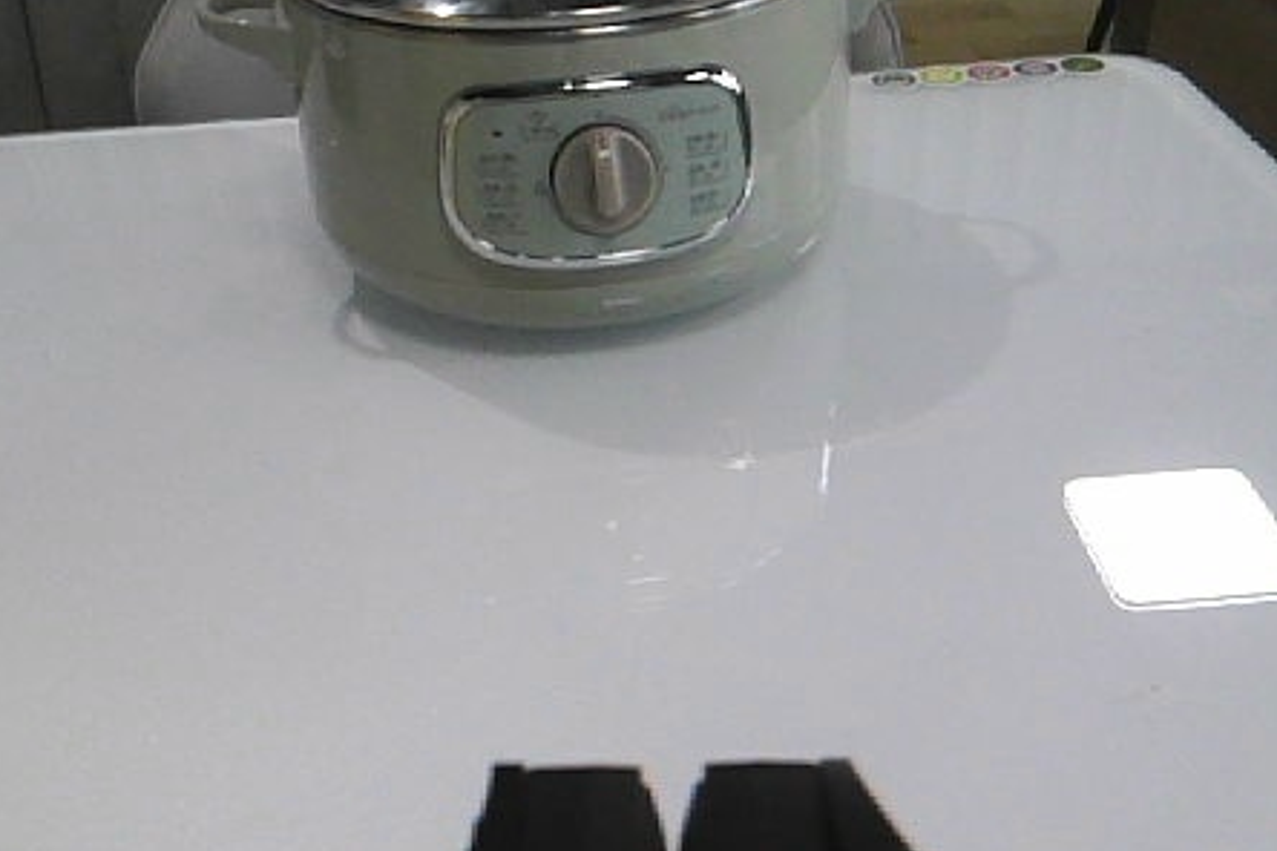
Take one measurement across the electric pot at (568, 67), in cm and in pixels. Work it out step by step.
Physical span ~ 27.2 cm
Edges: (201, 16), (840, 134)
Apparent span = sqrt((840 - 201)**2 + (134 - 16)**2) = 650 px
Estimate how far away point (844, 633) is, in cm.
45.0
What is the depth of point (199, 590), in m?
0.486
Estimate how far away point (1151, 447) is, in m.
0.532
